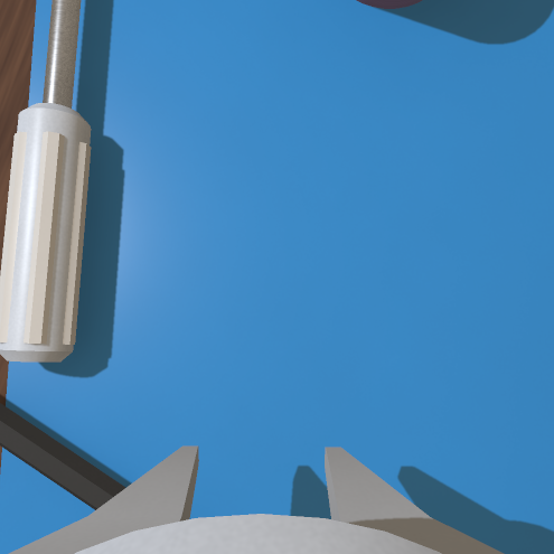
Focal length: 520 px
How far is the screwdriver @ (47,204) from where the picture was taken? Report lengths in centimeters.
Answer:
Roughly 14.3 centimeters from the viewpoint.
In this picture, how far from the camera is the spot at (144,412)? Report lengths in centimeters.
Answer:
Maybe 15.6 centimeters.
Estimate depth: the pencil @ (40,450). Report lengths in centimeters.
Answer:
14.6 centimeters or so.
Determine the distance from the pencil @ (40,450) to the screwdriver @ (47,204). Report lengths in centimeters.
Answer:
6.8 centimeters or so.
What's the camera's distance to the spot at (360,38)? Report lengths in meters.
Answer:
It's 0.174 meters away.
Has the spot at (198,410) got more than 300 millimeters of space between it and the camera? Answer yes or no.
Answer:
no
